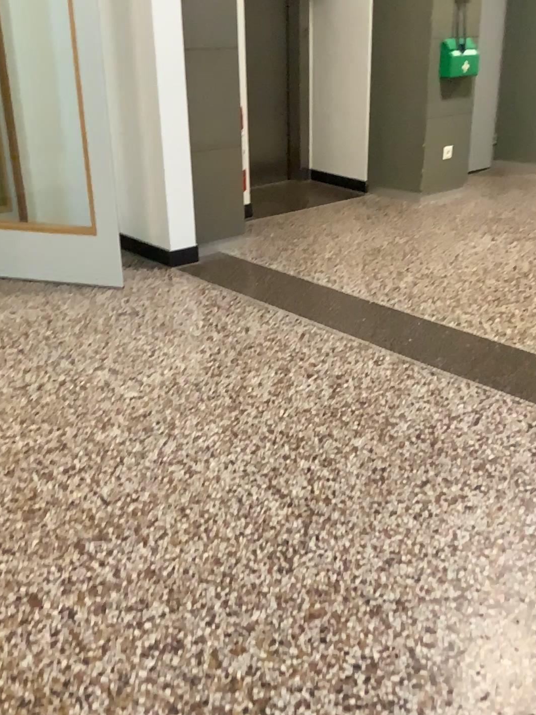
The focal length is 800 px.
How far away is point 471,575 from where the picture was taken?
1.93 meters

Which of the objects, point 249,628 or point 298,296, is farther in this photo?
point 298,296

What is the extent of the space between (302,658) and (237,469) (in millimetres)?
793

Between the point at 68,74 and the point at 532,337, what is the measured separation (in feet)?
7.69

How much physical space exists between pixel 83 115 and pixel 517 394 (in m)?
2.29

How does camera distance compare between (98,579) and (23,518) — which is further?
(23,518)

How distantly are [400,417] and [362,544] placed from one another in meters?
0.73

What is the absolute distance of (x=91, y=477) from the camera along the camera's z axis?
7.90 ft

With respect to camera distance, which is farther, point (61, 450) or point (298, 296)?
point (298, 296)

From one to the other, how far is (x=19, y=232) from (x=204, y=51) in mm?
1333

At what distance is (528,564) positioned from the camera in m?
1.96

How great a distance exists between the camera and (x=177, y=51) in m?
4.02

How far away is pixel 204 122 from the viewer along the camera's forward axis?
4.28 meters

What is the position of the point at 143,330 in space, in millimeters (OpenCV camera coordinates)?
(-538, -119, 3494)

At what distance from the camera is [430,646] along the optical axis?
1726 mm

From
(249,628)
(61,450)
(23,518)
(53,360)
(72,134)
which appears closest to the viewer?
(249,628)

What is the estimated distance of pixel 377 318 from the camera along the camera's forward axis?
11.7ft

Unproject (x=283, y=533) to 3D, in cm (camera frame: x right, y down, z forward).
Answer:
(4, 47, 212)

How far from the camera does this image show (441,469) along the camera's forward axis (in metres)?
2.39

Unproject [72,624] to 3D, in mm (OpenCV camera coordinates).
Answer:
(-440, 601, 1830)

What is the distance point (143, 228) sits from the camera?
4.35 m

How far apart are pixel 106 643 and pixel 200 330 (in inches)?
73.5

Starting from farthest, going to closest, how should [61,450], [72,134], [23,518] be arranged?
[72,134] > [61,450] > [23,518]
